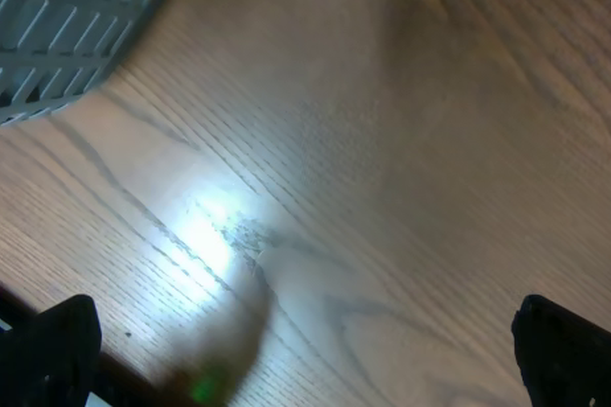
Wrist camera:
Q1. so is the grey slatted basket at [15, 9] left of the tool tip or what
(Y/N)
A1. Y

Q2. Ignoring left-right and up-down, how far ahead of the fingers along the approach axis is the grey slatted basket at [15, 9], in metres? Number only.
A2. 0.106

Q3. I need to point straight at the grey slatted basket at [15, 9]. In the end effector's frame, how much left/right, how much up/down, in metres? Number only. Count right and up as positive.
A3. -0.112, 0.055

